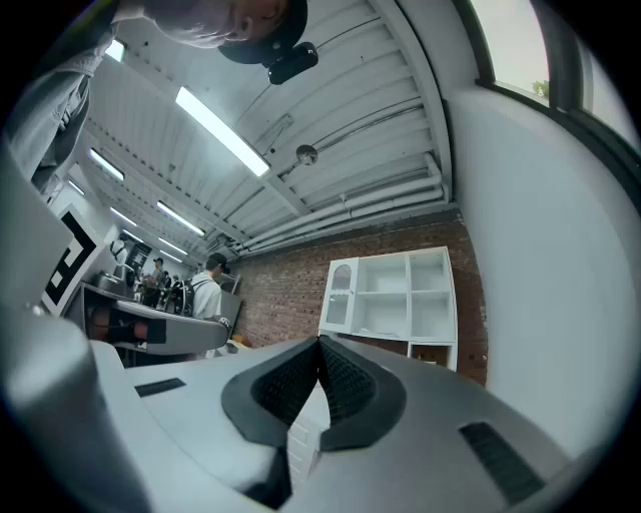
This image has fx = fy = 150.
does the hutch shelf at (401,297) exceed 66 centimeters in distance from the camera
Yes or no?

Yes

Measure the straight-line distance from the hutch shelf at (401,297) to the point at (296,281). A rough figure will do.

145 centimeters

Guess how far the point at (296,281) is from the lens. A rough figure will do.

214 centimeters

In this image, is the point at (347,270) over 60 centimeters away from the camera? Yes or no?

Yes

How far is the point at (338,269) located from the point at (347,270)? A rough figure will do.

10 centimeters

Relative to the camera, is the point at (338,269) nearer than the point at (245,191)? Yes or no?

Yes

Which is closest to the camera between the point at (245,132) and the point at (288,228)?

The point at (245,132)

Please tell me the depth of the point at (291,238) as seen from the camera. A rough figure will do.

243 centimeters

